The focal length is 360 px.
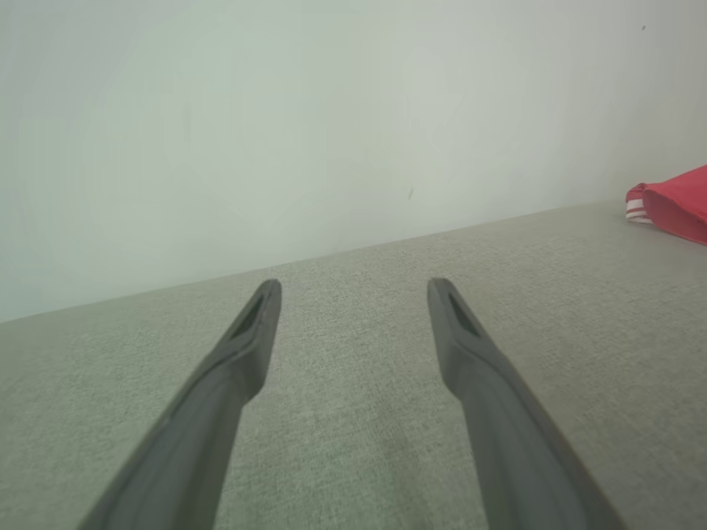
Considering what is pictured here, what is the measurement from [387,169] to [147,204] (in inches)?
11.91

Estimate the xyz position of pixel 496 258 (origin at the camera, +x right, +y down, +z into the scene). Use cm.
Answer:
(11.6, -0.5, 29.4)

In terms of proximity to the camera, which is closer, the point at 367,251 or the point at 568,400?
the point at 568,400

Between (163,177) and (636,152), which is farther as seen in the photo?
(636,152)

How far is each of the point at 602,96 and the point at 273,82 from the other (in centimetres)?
49.1

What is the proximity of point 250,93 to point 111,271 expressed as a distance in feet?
0.89

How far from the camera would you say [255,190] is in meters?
0.45

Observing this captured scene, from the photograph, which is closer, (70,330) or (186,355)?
(186,355)

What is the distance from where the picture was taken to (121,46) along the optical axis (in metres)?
0.36

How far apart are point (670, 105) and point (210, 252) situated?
2.514 feet

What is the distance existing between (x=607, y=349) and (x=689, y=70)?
0.68m

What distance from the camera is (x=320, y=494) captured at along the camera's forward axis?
13.3cm

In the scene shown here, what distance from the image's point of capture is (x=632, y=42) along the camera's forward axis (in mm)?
529

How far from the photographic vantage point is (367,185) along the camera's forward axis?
1.619 ft

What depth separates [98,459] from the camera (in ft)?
0.50

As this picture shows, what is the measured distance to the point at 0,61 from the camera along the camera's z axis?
335mm

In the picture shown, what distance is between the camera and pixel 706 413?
0.494 feet

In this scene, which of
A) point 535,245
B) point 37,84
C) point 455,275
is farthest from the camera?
point 37,84

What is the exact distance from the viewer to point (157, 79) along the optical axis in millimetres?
381

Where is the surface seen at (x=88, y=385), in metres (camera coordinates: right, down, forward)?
(-0.151, 0.069, 0.198)

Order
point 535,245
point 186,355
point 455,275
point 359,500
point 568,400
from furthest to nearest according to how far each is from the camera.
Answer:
point 535,245
point 455,275
point 186,355
point 568,400
point 359,500

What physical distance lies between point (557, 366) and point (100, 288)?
493mm

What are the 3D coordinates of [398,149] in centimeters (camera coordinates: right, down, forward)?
(5.9, -15.4, 48.7)
